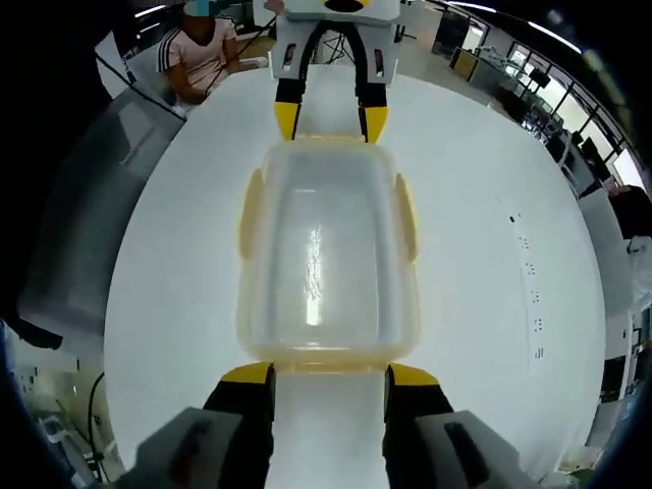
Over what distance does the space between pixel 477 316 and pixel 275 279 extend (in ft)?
0.710

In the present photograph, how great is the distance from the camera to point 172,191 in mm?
229

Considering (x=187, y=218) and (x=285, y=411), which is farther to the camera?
(x=187, y=218)

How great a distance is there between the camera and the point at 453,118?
0.332 metres

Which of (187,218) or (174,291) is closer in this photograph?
(174,291)

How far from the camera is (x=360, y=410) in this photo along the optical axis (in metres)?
0.155

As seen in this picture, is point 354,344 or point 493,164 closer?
point 354,344

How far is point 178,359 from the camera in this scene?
0.159m

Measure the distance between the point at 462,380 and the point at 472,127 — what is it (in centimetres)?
49.3

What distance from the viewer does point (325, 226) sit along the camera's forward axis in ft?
0.702

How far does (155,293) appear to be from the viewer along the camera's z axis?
0.589 feet

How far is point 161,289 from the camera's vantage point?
0.182m

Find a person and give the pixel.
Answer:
[204, 51]

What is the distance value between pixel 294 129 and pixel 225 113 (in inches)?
10.18

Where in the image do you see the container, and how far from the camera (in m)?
[326,255], 0.203 m

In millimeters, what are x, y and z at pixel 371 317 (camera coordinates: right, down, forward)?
(39, 50, 185)

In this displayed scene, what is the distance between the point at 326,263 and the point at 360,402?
0.437 ft

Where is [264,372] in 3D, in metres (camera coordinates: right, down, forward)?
(-0.030, 0.053, 0.089)

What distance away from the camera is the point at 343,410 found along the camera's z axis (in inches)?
6.09
